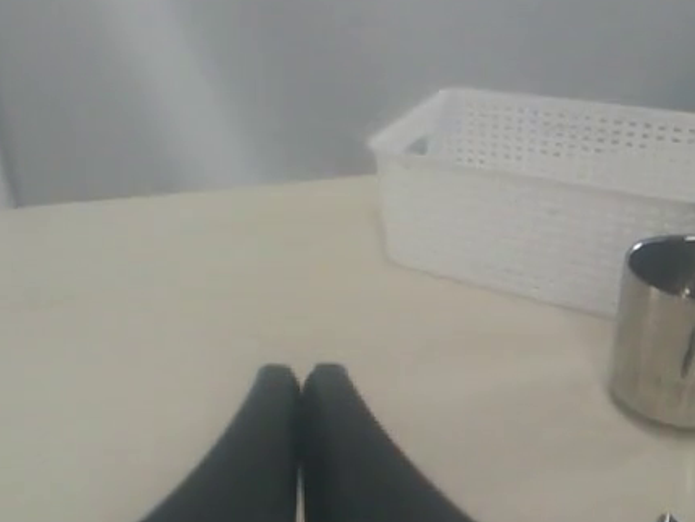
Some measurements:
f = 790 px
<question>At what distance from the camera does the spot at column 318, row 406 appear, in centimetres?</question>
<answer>10.1</answer>
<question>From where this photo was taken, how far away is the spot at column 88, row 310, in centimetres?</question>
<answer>52.7</answer>
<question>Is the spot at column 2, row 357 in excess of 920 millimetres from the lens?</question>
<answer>Nope.</answer>
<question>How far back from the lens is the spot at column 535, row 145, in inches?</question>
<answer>24.8</answer>
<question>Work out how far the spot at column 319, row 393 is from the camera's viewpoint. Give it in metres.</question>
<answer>0.105</answer>
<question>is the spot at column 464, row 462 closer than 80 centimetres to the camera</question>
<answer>Yep.</answer>
